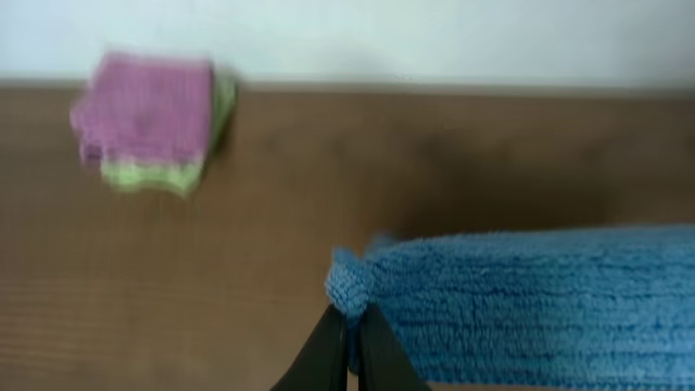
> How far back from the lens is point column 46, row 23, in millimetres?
Close to 427mm.
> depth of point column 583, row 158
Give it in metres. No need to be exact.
Its depth is about 0.42m.
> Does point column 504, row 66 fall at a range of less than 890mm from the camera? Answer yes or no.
yes
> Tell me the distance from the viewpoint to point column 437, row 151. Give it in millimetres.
Around 426mm.
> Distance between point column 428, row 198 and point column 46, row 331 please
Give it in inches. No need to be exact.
About 16in.
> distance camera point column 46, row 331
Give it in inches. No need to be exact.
Its depth is about 13in.
